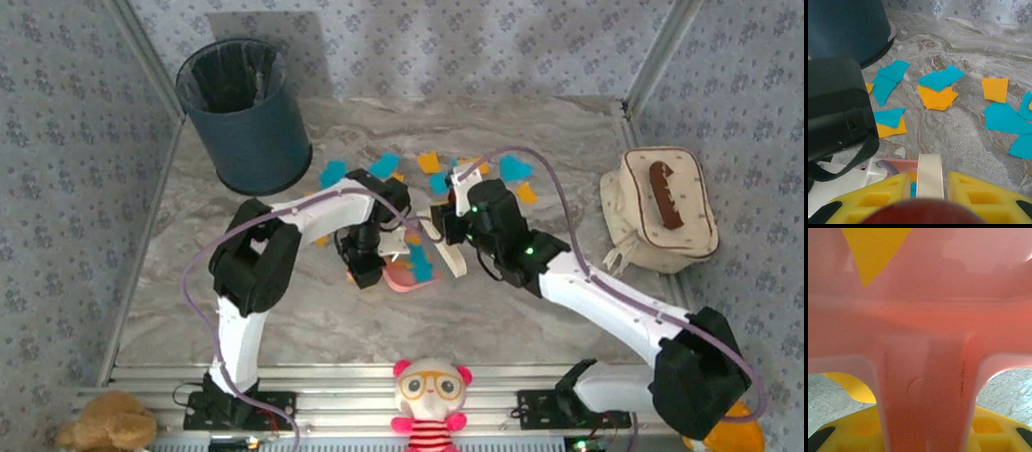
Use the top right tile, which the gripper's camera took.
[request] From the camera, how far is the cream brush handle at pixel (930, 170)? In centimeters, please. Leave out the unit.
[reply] 9.5
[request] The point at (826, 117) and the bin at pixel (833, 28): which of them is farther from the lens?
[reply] bin at pixel (833, 28)
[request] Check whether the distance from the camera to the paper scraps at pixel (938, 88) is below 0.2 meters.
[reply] No.
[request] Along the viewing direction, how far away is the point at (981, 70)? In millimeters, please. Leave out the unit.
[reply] 383
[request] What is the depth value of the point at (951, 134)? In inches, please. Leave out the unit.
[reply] 12.3
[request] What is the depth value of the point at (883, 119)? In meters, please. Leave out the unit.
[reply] 0.354
